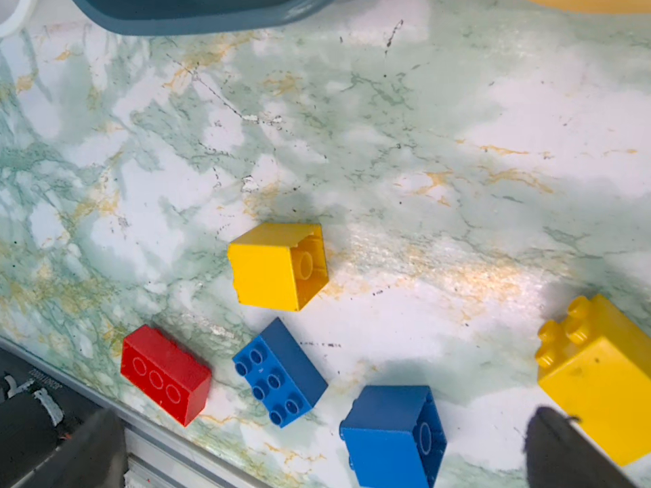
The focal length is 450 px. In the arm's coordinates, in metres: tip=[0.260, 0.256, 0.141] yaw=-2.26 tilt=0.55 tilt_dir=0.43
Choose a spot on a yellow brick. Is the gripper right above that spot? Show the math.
Yellow brick: pixel (278, 255)
Where the gripper would land: (452, 232)
Offset right in the image ≈ -0.075 m
Offset up in the image ≈ -0.015 m
Image right, in the arm's axes = (cos(yaw), sin(yaw)) = (cos(-2.26), sin(-2.26)) = (-0.636, -0.772)
Image up, in the arm's axes = (-sin(yaw), cos(yaw)) = (0.772, -0.636)
Move = offset right × image right + offset up × image up = -0.075 × (-0.636, -0.772) + (-0.015) × (0.772, -0.636) = (0.036, 0.067) m
New position = tip + move = (0.260, 0.256) + (0.036, 0.067) = (0.296, 0.323) m
Length of the move = √(0.036² + 0.067²) = 0.076 m
Lined up (within 0.02 m)? 0.076 ≥ 0.02, so no
